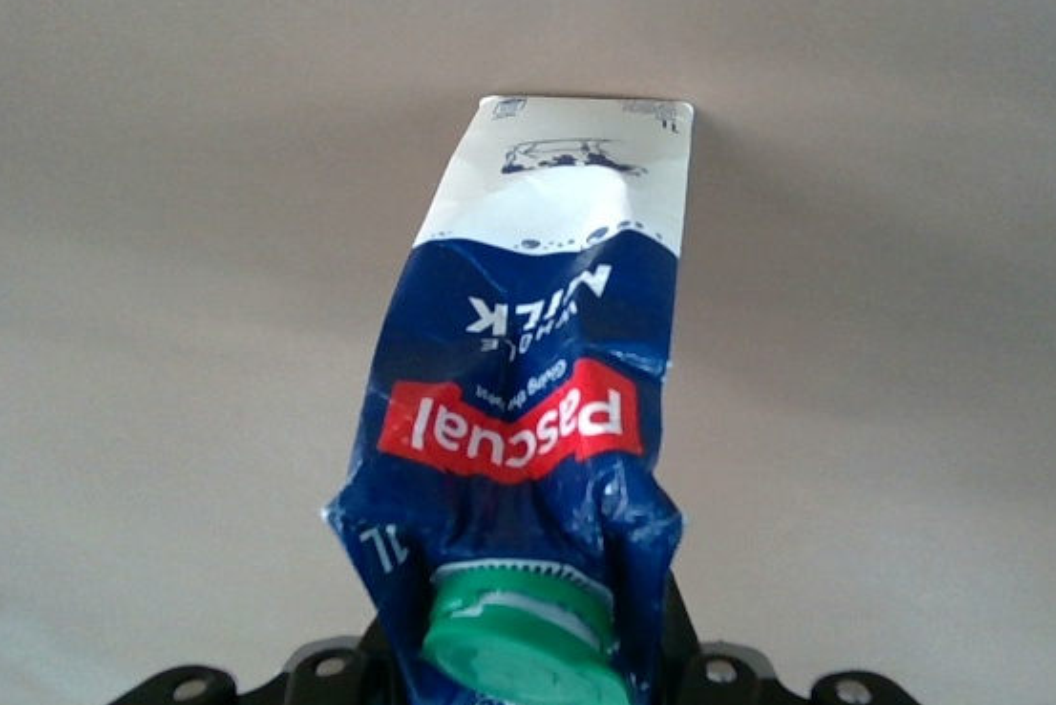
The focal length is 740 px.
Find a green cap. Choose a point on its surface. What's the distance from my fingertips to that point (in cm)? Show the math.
Where the fingertips would meet: at (546, 608), depth ≈ 16.4 cm
Green cap: at (520, 637), depth ≈ 11.2 cm
Ahead = object depth − fingertip depth = 11.2 − 16.4 = -5.2 cm
Right of the fingertips ≈ -0.1 cm
Down from the fingertips ≈ -1.4 cm
Total distance = √(ahead² + right² + down²) = √((-5.2)² + (-0.1)² + (-1.4)²) = 5.4 cm
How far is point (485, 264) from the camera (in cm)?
16.5
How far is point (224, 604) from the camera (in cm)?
47.6
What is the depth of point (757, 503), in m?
0.370
